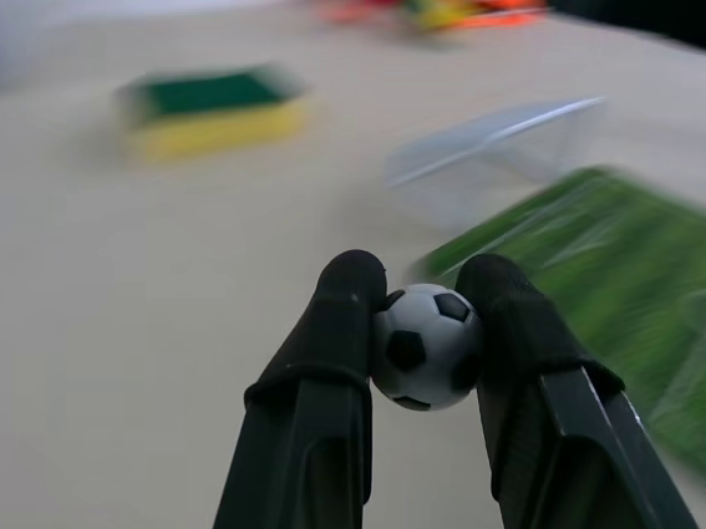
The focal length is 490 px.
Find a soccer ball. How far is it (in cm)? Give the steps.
Location: (425, 365)
Endpoints: (426, 284), (426, 410)
Span in pixels = 410 − 284 = 126 px
True span ≈ 2.1 cm
Depth = focal length × true span ÷ span in pixels = 490 × 2.1 ÷ 126 = 8.2 cm
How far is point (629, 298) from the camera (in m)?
0.242
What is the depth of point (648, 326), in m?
0.225
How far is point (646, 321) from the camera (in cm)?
22.8
